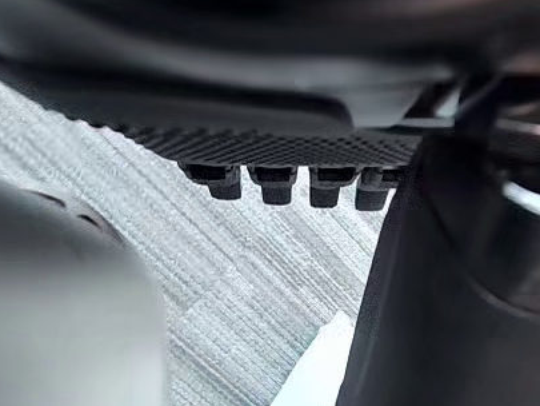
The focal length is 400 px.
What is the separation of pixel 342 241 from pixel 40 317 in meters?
0.55

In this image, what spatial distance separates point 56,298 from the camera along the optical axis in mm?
162

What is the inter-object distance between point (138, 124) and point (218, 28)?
2.5cm

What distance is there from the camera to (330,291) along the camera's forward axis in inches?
24.72

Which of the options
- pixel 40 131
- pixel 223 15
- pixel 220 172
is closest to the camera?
pixel 223 15

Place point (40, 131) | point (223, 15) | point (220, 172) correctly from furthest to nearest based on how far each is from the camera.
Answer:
point (40, 131)
point (220, 172)
point (223, 15)

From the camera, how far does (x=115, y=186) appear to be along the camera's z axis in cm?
56.6

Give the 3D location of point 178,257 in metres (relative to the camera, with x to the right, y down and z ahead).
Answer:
(-0.130, 0.078, 0.571)

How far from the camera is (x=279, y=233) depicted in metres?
0.62

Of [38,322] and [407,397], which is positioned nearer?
[407,397]

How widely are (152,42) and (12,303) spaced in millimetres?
117

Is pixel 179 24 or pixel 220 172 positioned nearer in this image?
pixel 179 24

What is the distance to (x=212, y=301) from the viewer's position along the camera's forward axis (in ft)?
1.87

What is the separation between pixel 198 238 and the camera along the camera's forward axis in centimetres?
58.4

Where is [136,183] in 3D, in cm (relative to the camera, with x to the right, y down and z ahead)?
(-18.2, -2.4, 57.5)

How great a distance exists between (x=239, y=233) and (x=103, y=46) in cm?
55.5

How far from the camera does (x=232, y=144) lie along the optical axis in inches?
3.07

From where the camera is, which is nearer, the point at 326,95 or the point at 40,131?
the point at 326,95

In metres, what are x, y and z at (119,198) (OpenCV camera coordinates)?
(-0.202, -0.003, 0.565)

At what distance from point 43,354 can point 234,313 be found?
0.46 m

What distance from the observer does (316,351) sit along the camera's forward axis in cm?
59.7

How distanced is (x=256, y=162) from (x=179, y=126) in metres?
0.03

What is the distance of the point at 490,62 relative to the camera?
4.8 centimetres
